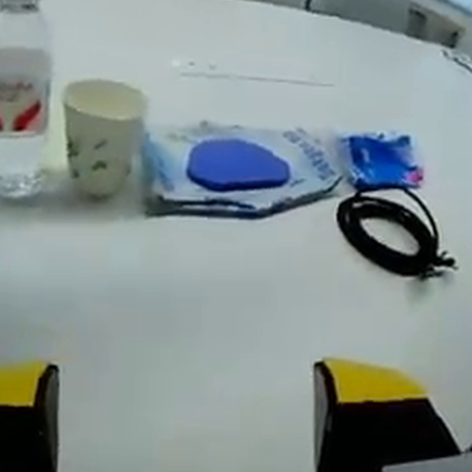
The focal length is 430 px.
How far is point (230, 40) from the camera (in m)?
0.811
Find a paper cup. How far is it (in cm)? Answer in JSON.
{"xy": [103, 109], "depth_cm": 33.3}
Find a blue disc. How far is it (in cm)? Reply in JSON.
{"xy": [222, 165], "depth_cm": 41.2}
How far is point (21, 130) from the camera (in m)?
0.297
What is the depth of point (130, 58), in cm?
62.8
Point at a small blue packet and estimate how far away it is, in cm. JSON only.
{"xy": [382, 159], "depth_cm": 49.9}
